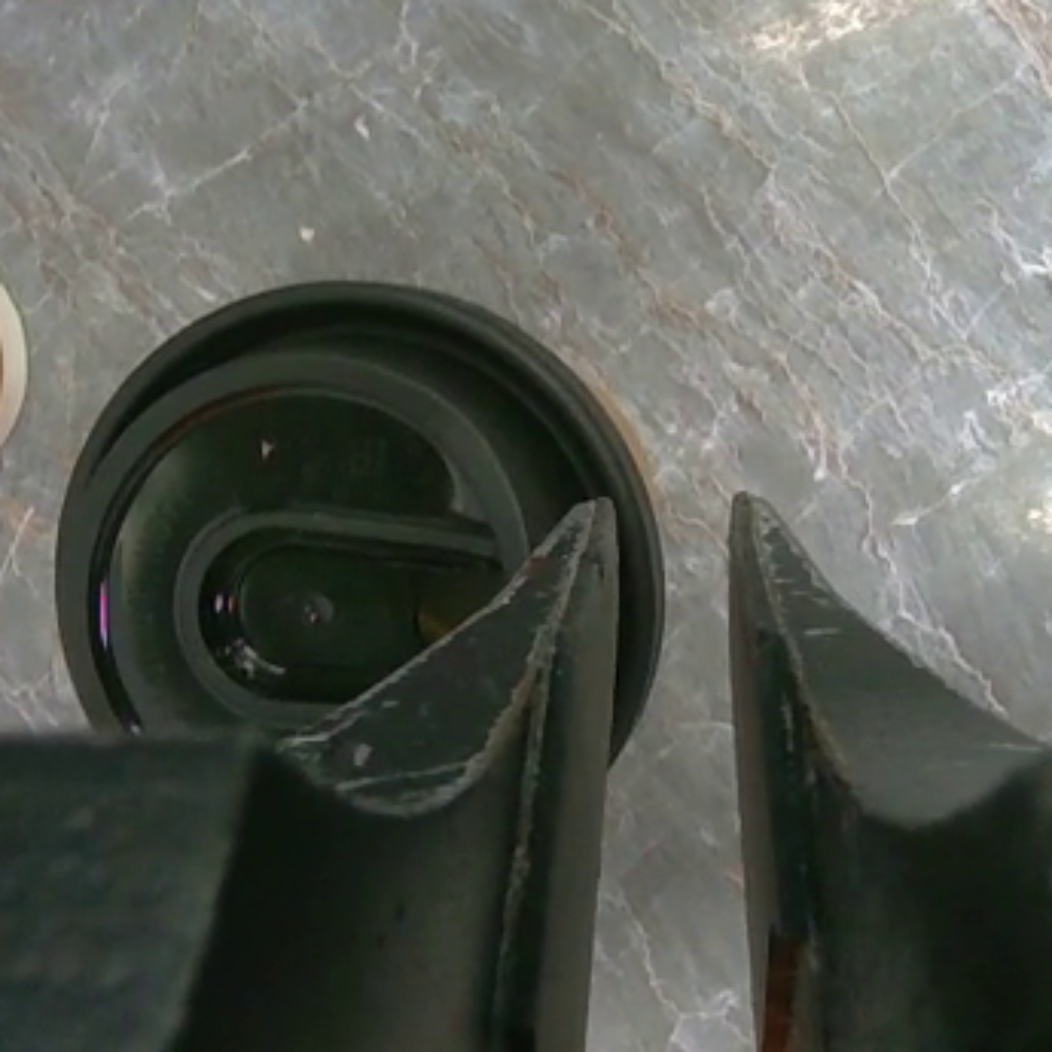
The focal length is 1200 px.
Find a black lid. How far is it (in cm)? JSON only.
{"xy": [333, 465], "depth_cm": 15.7}
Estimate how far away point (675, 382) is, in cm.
25.4
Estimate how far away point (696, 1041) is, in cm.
26.0
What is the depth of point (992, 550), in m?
0.25
